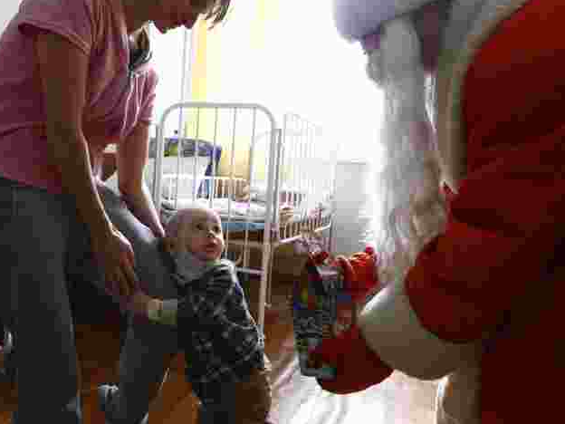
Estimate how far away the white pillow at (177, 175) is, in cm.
256.2
